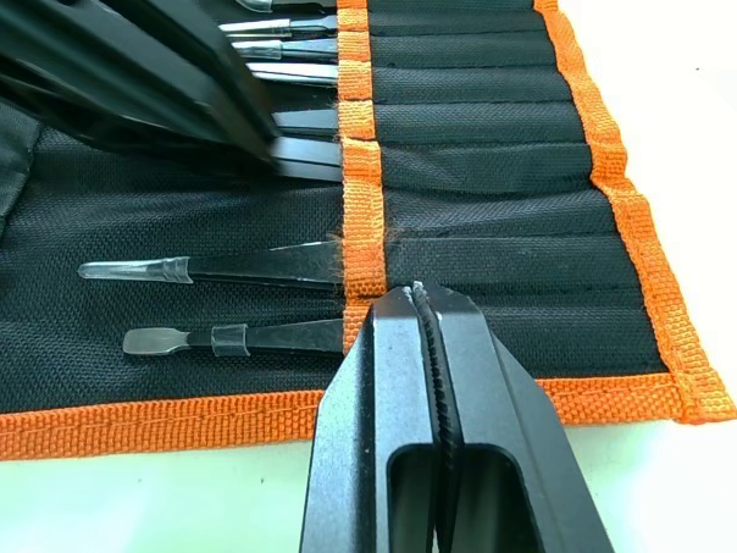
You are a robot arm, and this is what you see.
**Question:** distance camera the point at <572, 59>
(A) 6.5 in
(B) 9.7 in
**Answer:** A

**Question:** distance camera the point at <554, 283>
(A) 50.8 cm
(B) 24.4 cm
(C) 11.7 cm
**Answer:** C

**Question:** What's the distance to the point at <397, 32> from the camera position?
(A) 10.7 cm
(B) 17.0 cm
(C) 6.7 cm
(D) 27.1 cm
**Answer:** B

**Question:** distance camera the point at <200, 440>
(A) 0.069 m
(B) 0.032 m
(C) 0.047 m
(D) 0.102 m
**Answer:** D

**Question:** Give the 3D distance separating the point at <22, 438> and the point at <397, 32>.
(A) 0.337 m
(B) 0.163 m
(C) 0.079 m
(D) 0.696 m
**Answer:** B

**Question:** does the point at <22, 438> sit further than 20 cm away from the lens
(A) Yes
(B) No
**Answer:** B

